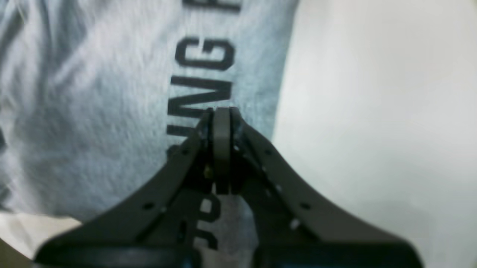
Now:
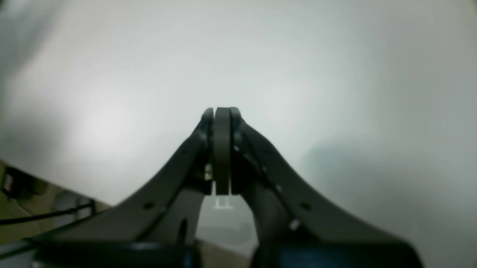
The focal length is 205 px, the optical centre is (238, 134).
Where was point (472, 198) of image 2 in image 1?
out of view
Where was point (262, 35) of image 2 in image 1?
[278, 134]
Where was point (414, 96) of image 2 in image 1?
[454, 217]
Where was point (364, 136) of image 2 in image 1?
hidden
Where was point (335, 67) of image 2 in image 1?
[365, 178]
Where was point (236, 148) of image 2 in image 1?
on the gripper
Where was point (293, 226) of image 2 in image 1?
on the gripper
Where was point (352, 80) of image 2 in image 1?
[384, 195]
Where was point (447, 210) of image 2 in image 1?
out of view
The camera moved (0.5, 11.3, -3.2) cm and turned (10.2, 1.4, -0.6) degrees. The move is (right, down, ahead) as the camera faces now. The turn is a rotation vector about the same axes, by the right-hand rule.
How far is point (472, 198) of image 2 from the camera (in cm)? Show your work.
Same point in image 1: out of view, so can't triangulate
Depth by eye ≈ 15.1 cm
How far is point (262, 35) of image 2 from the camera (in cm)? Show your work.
Same point in image 1: (278, 134)
Lens distortion: small
Without the rotation = (278, 134) rotated by (-10.2, -1.4, 0.6) degrees = (273, 171)
Parallax in y = 171 − 35 = 136 px
Pixels from centre = 171 − 134 = 37 px
Depth = (focal length × move down − pixels from centre × move ahead) ÷ parallax = (205 × 11.3 − 37 × (-3.2)) ÷ 136 = (2316.5 − (-118.4)) ÷ 136 = 2434.9 ÷ 136 = 17.9 cm
